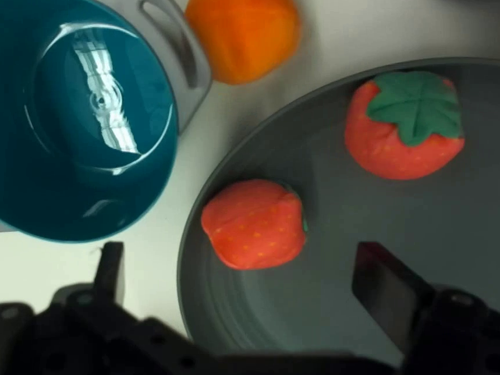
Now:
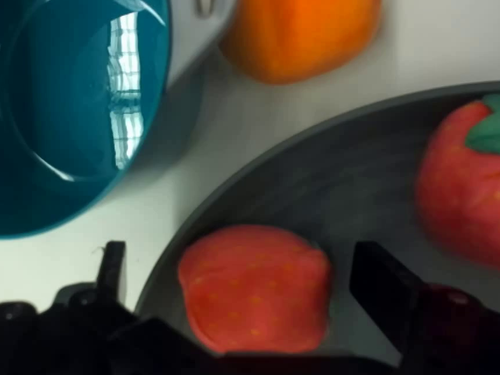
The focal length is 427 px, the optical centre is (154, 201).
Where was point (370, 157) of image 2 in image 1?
[313, 120]
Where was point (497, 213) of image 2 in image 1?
[388, 157]
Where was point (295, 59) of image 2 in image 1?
[251, 73]
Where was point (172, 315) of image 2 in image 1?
[202, 250]
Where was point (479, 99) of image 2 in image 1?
[372, 79]
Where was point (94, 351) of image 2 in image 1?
on the gripper
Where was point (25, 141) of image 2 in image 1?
[63, 152]
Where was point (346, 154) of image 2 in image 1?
[297, 122]
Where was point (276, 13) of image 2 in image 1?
[233, 47]
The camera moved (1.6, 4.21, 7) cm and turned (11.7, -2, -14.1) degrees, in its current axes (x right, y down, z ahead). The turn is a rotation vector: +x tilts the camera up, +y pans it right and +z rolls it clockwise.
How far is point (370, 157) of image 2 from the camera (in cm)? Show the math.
In image 1: (313, 120)
Lens distortion: small
Corrected for the turn = (313, 120) rotated by (-11.7, 2, 14.1) degrees = (333, 250)
Disparity in y = 250 - 157 = 93 px
Pixels from centre = 250 - 201 = 49 px
Depth = (focal length * move down - pixels from centre * move ahead) / disparity = (427 * 4.21 - 49 * 7) / 93 = (1797.67 - 343) / 93 = 1454.67 / 93 = 15.6 cm
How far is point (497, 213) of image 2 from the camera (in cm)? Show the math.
In image 1: (388, 157)
Lens distortion: small
Corrected for the turn = (388, 157) rotated by (-11.7, 2, 14.1) degrees = (404, 306)
Disparity in x = 404 - 497 = -93 px
Pixels from centre = 404 - 154 = 250 px
Depth = (focal length * move right - pixels from centre * move ahead) / disparity = (427 * 1.6 - 250 * 7) / (-93) = (683.2 - 1750) / (-93) = -1066.8 / (-93) = 11.5 cm
